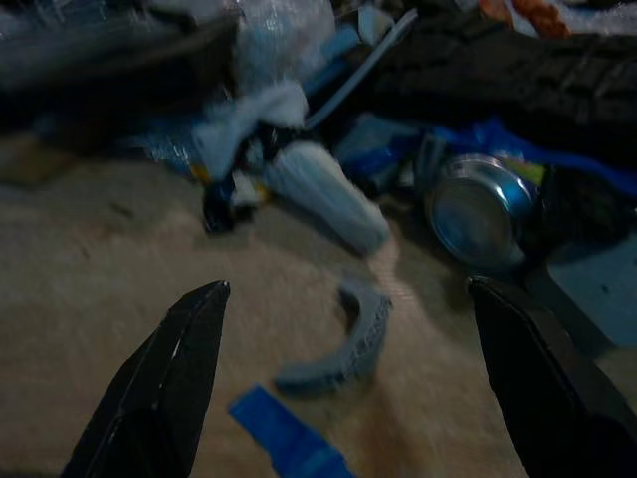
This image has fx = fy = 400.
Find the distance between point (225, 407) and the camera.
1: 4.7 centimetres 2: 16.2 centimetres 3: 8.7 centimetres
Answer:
2
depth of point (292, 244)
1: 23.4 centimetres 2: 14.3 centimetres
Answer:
1
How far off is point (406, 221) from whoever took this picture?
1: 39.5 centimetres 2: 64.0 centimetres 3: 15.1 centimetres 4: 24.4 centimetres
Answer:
4
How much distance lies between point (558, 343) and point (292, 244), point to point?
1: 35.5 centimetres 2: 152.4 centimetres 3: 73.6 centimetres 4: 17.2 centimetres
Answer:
4
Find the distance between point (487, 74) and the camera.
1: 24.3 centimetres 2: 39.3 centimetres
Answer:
1
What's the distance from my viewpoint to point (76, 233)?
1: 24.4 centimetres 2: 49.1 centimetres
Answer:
1
